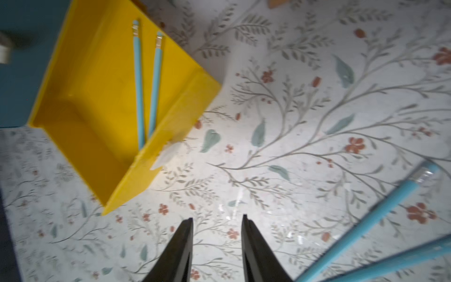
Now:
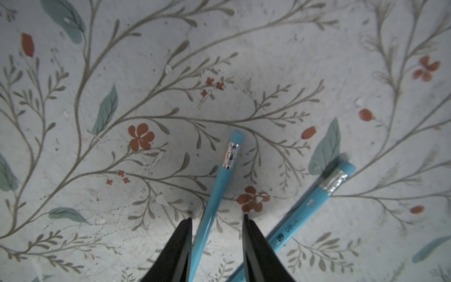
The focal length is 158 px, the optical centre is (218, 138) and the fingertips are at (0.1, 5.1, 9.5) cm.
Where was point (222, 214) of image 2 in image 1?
[389, 213]
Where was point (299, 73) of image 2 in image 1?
out of view
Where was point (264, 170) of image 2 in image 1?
[438, 196]
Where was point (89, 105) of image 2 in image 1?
[332, 118]
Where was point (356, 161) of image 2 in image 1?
out of view
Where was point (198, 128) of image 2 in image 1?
[398, 153]
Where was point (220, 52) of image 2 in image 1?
[437, 116]
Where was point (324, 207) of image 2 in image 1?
out of view
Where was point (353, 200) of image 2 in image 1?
out of view
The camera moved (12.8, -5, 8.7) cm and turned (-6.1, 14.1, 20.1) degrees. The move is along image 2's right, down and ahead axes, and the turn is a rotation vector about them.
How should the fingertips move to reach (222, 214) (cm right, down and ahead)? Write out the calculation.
In image 1: (389, 213)
Lens distortion: small
With the camera's turn undone = (389, 213) rotated by (6.1, -14.1, -20.1) degrees = (328, 138)
Shift in x = 328 - 222 = 106 px
Pixels from centre = 328 - 218 = 110 px
Depth = (focal length * move right - pixels from centre * move ahead) / shift = (158 * 12.8 - 110 * 8.7) / 106 = (2022.4 - 957) / 106 = 1065.4 / 106 = 10.1 cm
Right of the camera ~ 0.2 cm
Down from the camera ~ 4.5 cm
Offset = (right, down, depth) - fingertips = (0.2, 4.5, 10.1) - (0.1, 5.1, 9.5) = (0.1, -0.6, 0.6) cm
Is that point where the fingertips would close? maybe
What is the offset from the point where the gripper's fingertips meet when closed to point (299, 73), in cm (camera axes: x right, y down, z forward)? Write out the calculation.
In image 1: out of view, so can't triangulate
Depth by eye ~ 8.2 cm
Right of the camera ~ 4.2 cm
Down from the camera ~ -3.1 cm
Offset = (right, down, depth) - fingertips = (4.2, -3.1, 8.2) - (0.1, 5.1, 9.5) = (4.1, -8.2, -1.3) cm
Is that point where the fingertips would close? no
